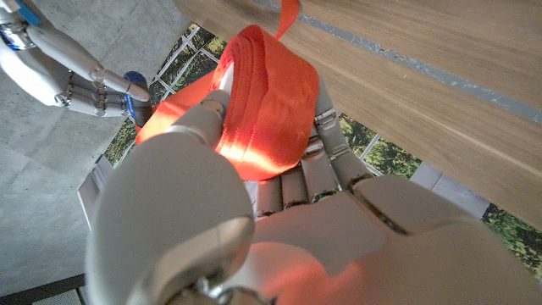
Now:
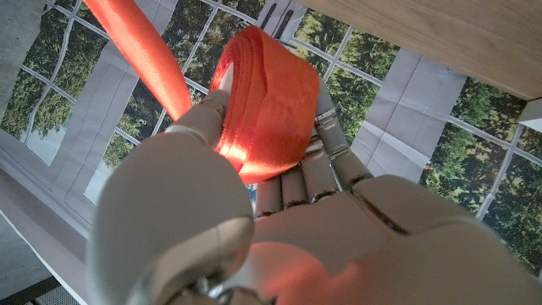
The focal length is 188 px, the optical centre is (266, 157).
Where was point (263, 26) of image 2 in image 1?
hidden
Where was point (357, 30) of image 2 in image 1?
[383, 139]
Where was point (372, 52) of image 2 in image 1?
[395, 159]
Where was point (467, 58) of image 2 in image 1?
[485, 190]
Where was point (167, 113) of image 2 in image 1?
hidden
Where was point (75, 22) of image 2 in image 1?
[170, 93]
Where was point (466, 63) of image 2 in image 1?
[485, 193]
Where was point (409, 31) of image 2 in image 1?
[428, 154]
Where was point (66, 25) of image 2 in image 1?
[163, 94]
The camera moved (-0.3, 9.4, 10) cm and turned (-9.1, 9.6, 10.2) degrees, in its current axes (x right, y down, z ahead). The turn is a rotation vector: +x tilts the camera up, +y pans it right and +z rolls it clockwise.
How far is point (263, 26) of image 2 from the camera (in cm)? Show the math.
Match in image 1: hidden, so can't triangulate
Depth ≈ 46.6 cm
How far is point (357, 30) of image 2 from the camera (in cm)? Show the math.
Match in image 1: (383, 139)
Lens distortion: small, but non-square pixels can throw off triangulation
Depth ≈ 43.9 cm
